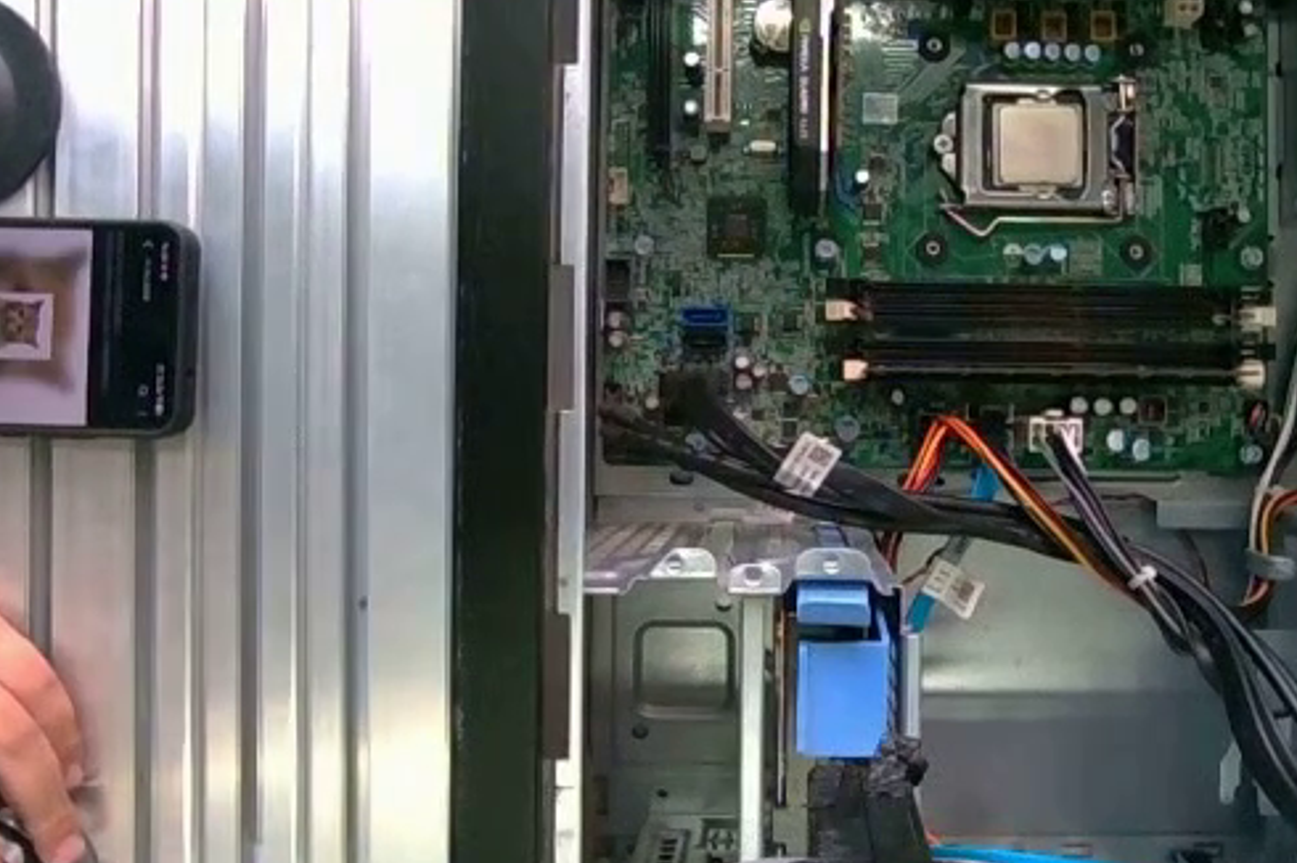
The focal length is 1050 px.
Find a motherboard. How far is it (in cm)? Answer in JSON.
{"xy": [935, 117], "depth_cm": 38.3}
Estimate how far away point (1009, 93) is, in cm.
38.0
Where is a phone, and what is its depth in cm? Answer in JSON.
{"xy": [75, 311], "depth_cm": 37.9}
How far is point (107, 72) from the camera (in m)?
0.393
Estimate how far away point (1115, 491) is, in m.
0.392
